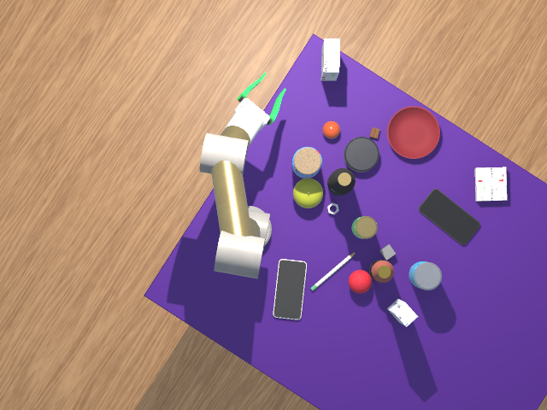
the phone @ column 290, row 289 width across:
0.07 m
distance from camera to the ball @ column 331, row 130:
3.14 m
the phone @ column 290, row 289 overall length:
0.14 m
